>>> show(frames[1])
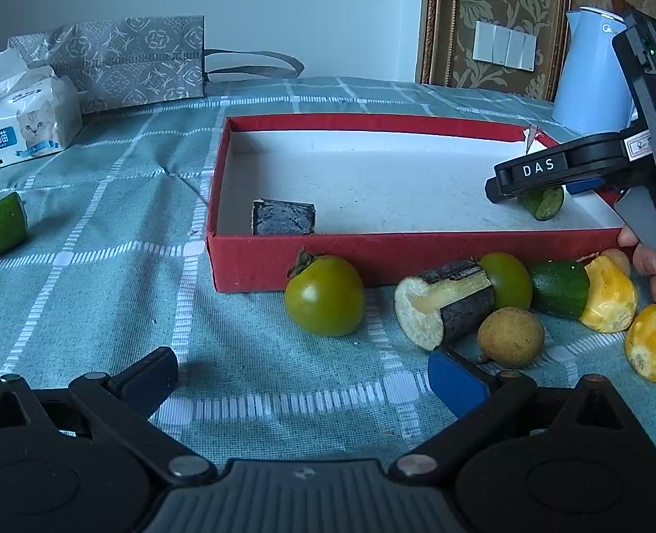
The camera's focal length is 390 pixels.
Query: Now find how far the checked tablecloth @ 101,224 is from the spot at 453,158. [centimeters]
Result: As the crow flies, the spot at 453,158 to the checked tablecloth @ 101,224 is 30.3cm.
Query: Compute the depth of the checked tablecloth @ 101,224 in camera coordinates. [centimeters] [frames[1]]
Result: The distance from the camera to the checked tablecloth @ 101,224 is 23.2cm.
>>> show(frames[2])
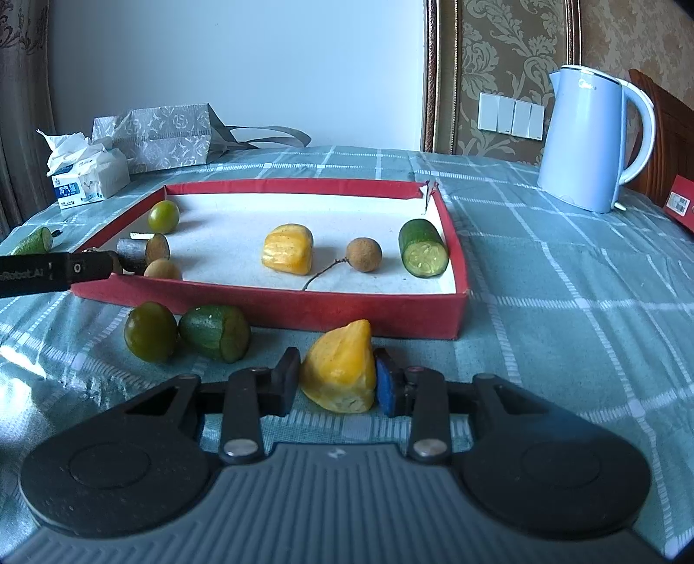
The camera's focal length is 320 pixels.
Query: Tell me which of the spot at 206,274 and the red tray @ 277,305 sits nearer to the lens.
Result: Between the spot at 206,274 and the red tray @ 277,305, the one that comes first in depth is the red tray @ 277,305.
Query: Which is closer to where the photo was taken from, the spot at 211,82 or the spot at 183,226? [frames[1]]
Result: Of the spot at 211,82 and the spot at 183,226, the lower depth value goes to the spot at 183,226.
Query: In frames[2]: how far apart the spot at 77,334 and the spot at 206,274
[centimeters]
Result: The segment joining the spot at 77,334 and the spot at 206,274 has a length of 11.9cm.
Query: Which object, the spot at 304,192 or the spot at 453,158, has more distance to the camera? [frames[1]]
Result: Between the spot at 304,192 and the spot at 453,158, the more distant from the lens is the spot at 453,158.
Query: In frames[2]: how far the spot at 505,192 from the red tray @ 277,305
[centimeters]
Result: A string stretched from the spot at 505,192 to the red tray @ 277,305 would measure 39.6cm.
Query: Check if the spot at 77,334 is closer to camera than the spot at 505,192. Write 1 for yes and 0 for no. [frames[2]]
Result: 1
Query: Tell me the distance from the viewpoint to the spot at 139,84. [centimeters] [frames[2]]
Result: From where the picture was taken, the spot at 139,84 is about 70.5cm away.
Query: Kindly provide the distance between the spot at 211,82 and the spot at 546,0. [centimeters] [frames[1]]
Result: The spot at 211,82 and the spot at 546,0 sit about 78.1cm from each other.
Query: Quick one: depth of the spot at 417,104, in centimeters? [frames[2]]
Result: The distance from the camera to the spot at 417,104 is 68.1cm.
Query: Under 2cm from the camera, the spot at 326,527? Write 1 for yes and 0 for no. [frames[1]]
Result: 0
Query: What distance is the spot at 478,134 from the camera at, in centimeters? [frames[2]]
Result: Relative to the camera, the spot at 478,134 sits at a depth of 64.9cm.
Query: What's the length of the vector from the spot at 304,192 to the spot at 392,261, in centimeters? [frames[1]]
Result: In the real scene, the spot at 304,192 and the spot at 392,261 are separated by 10.8cm, point to point.
